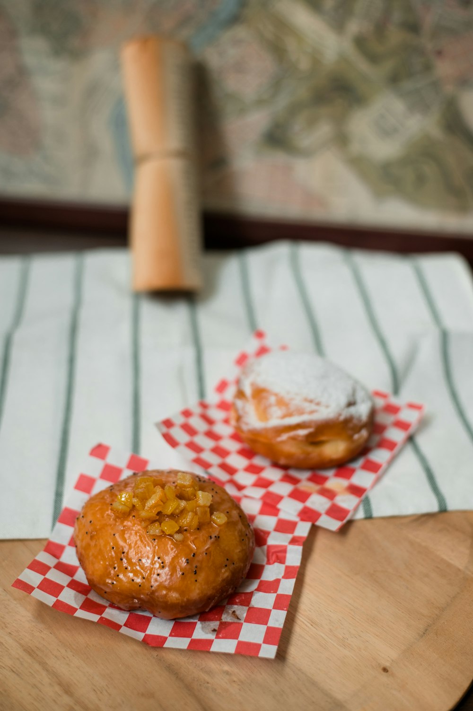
please estimate depth for the powdered sugar doughnut at 302,410
Roughly is fine.
=> 63 centimeters
Could you figure out which of the wooden cylinder and the filled doughnut at 163,544 is farther away?
=> The wooden cylinder
What is the distance between the camera and the red and white checkered paper at 194,632? Roughly is fine.
=> 54 centimeters
Is pixel 297,7 less than 100 centimeters out from the lens?
=> Yes
